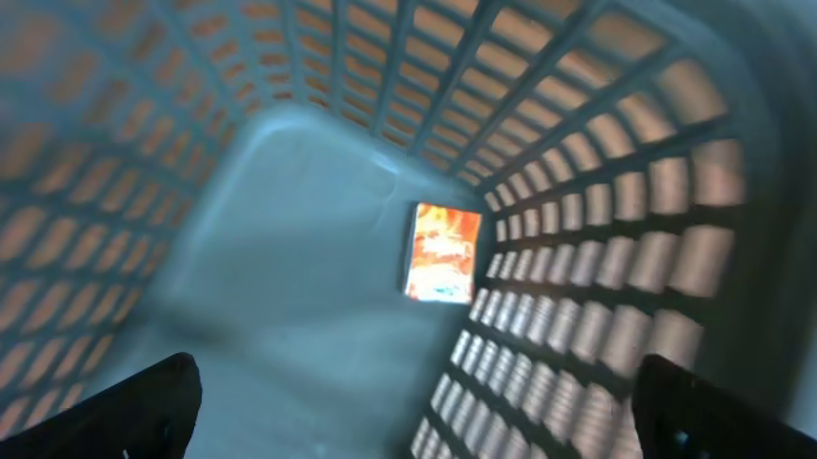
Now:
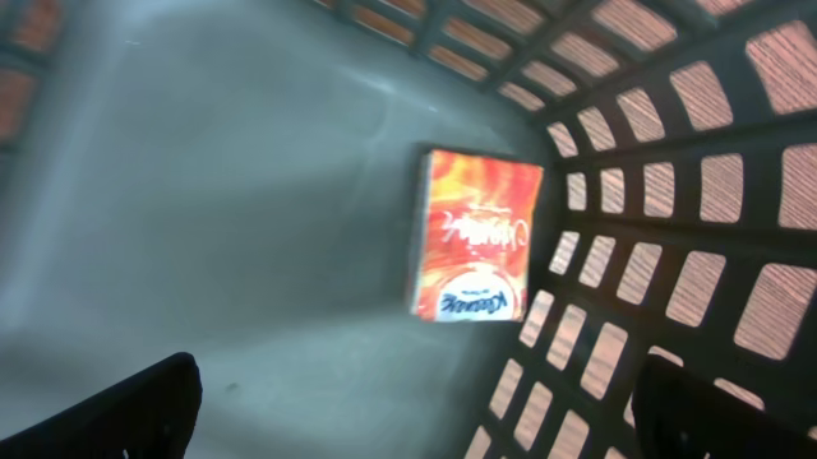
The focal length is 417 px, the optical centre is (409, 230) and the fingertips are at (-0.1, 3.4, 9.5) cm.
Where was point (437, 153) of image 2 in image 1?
[421, 204]
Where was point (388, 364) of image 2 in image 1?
[390, 332]
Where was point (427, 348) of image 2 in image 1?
[414, 323]
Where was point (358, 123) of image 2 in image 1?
[378, 189]
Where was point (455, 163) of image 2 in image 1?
[430, 209]
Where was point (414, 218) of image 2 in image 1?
[408, 243]
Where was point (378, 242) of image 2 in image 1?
[387, 256]
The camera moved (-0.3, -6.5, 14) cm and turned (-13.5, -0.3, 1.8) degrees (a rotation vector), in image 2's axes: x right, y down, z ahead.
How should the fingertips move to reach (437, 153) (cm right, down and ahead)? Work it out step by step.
In image 1: (421, 204)
Lens distortion: small
Corrected for the turn = (421, 204) rotated by (13.5, 0.3, -1.8) degrees = (421, 102)
Parallax in y = 102 − 153 = -51 px
Pixels from centre = 102 − 230 = -128 px
Depth = (focal length × move down − pixels from centre × move ahead) ÷ parallax = (417 × (-6.5) − (-128) × 14) ÷ (-51) = (-2710.5 − (-1792)) ÷ (-51) = -918.5 ÷ (-51) = 18.0 cm
Right of the camera = (x − centre x) × depth ÷ focal length = (437 − 409) × 18.0 ÷ 417 = 1.2 cm
Down from the camera = (y − centre y) × depth ÷ focal length = (153 − 230) × 18.0 ÷ 417 = -3.3 cm
From the fingertips = (right, down, depth) − fingertips = (1.2, -3.3, 18.0) − (-0.1, 3.4, 9.5) = (1.3, -6.7, 8.5) cm
If I closed now, would that point be between the fingertips? no
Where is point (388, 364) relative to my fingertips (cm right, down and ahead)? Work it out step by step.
In image 1: (390, 332)
Lens distortion: small
Corrected for the turn = (390, 332) rotated by (13.5, 0.3, -1.8) degrees = (394, 232)
Parallax in y = 232 − 364 = -132 px
Pixels from centre = 232 − 230 = 2 px
Depth = (focal length × move down − pixels from centre × move ahead) ÷ parallax = (417 × (-6.5) − 2 × 14) ÷ (-132) = (-2710.5 − 28) ÷ (-132) = -2738.5 ÷ (-132) = 20.7 cm
Right of the camera = (x − centre x) × depth ÷ focal length = (388 − 409) × 20.7 ÷ 417 = -1.0 cm
Down from the camera = (y − centre y) × depth ÷ focal length = (364 − 230) × 20.7 ÷ 417 = 6.7 cm
From the fingertips = (right, down, depth) − fingertips = (-1.0, 6.7, 20.7) − (-0.1, 3.4, 9.5) = (-0.9, 3.3, 11.2) cm
If I closed now, would that point be between the fingertips? no
